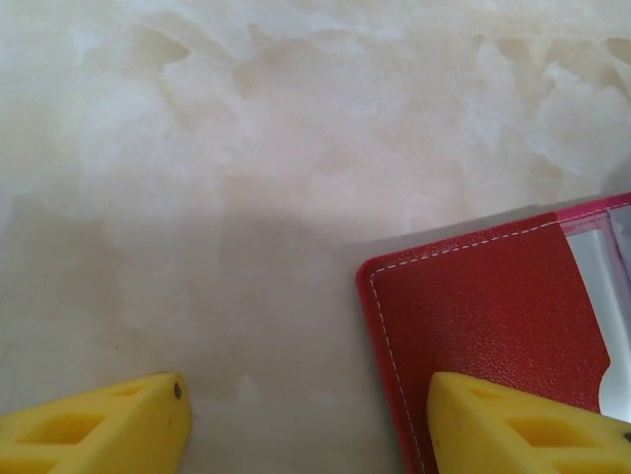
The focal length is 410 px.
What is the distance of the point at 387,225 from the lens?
0.345ft

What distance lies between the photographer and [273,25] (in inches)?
4.10

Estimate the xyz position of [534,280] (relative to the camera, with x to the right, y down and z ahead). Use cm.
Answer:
(5.8, 1.2, 10.8)

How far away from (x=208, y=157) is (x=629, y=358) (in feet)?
0.414

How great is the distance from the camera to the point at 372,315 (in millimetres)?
99

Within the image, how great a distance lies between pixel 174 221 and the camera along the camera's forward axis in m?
0.095

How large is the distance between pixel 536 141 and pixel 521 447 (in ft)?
0.284

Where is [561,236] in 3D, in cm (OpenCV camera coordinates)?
(6.7, 0.0, 11.2)

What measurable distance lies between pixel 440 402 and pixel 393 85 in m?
0.079

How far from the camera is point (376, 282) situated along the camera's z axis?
0.100m

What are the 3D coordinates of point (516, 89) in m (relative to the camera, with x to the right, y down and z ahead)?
(0.057, -0.042, 0.116)

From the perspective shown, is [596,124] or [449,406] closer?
[449,406]

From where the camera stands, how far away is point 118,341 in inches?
3.55

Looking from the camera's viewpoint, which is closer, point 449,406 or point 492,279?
point 449,406

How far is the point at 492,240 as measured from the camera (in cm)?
10.7

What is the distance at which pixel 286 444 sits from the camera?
0.095 metres

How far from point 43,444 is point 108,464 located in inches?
0.40

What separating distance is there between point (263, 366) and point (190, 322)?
0.79 inches

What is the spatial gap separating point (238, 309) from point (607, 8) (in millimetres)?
140

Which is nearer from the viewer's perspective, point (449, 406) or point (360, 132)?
point (449, 406)

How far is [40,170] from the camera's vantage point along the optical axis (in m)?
0.090
